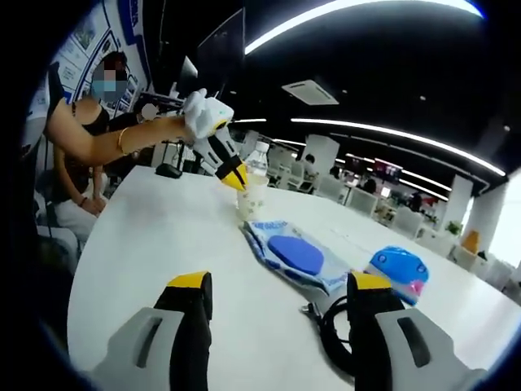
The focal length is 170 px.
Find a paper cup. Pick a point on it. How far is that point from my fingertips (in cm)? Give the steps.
Where the fingertips would meet: pixel (290, 269), depth ≈ 12.8 cm
Paper cup: pixel (250, 199), depth ≈ 36.9 cm
Ahead = object depth - fingertip depth = 36.9 - 12.8 = 24.1 cm
Right of the fingertips ≈ -6.6 cm
Down from the fingertips ≈ -5.3 cm
Straight-line distance = sqrt(ahead^2 + right^2 + down^2) = sqrt(24.1^2 + (-6.6)^2 + (-5.3)^2) = 25.5 cm
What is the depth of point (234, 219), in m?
0.370
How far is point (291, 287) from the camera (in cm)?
20.9
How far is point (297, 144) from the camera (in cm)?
528.6
